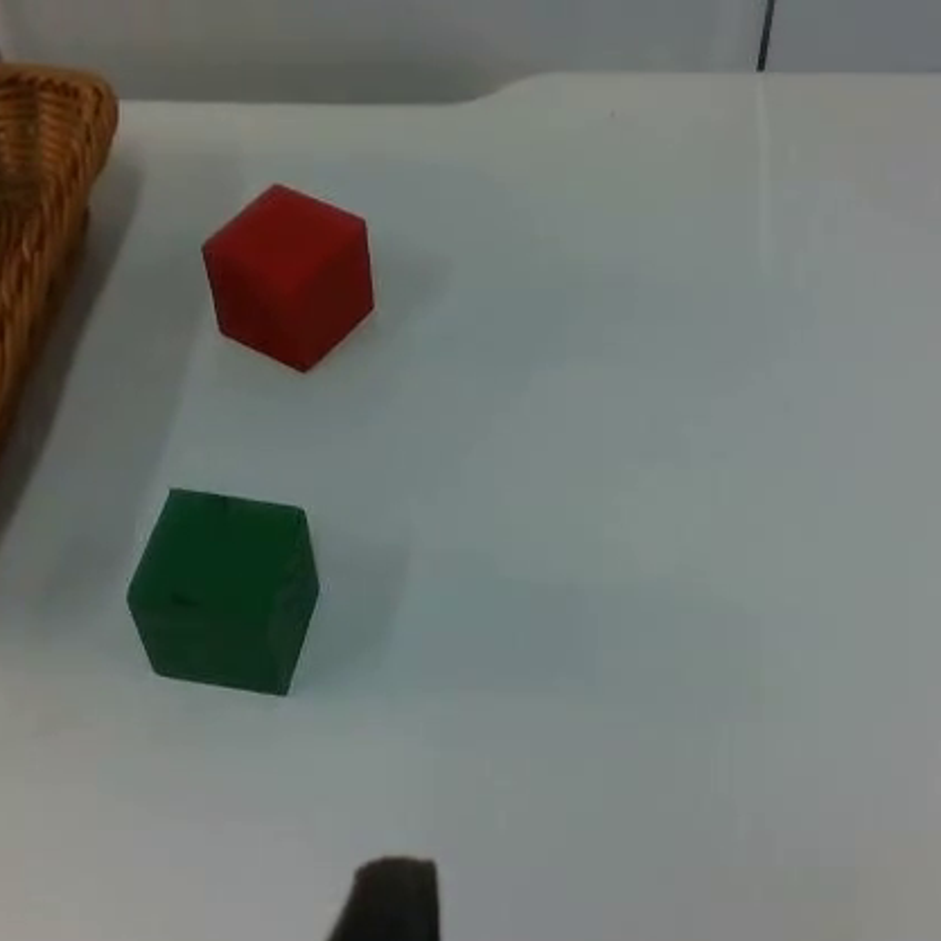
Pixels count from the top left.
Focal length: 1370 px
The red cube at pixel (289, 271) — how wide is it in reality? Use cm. 7.5 cm
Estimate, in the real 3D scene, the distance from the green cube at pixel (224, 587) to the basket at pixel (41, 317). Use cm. 17.8 cm
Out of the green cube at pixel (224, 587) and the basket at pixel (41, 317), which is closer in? the green cube
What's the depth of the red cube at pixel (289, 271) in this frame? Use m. 0.551 m
